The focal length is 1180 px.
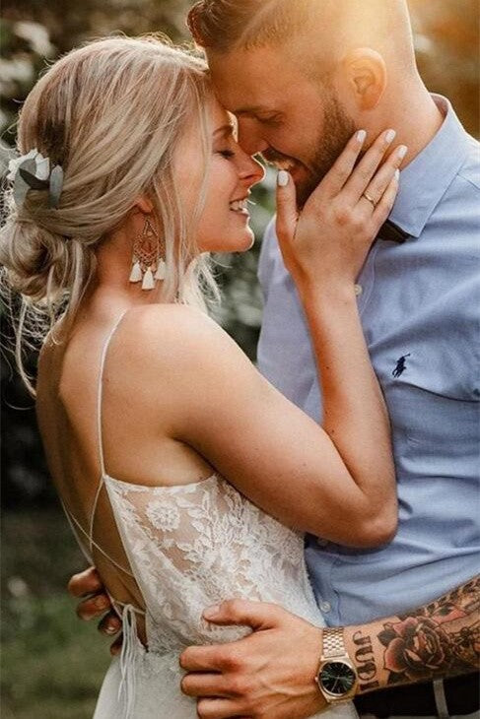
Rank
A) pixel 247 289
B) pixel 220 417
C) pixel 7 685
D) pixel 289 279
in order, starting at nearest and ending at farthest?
pixel 220 417 < pixel 289 279 < pixel 247 289 < pixel 7 685

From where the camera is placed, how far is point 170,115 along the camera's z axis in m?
2.58

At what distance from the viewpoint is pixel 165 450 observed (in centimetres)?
244

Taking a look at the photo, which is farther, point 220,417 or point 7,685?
point 7,685

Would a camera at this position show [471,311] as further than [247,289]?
No

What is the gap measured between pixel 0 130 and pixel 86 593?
1.75 metres

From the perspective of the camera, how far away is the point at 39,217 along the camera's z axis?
8.71 feet

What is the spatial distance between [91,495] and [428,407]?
2.49ft

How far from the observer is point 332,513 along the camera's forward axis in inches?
96.4

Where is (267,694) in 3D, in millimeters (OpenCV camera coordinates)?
(56, 683, 2400)

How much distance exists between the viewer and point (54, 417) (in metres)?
2.67

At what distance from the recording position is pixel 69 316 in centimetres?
263

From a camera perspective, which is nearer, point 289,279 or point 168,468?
point 168,468

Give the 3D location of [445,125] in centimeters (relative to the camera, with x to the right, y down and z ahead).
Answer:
(47, -54, 271)

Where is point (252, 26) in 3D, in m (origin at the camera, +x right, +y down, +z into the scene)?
(0.03, -0.75, 2.63)

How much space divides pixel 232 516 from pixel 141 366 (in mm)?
386

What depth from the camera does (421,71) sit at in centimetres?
397

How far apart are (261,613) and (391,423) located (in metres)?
0.51

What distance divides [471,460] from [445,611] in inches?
12.7

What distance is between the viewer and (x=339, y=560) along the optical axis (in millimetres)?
2631

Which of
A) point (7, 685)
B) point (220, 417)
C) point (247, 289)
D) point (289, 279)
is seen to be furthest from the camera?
point (7, 685)

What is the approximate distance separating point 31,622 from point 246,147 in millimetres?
4652

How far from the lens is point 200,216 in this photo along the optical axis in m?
2.67
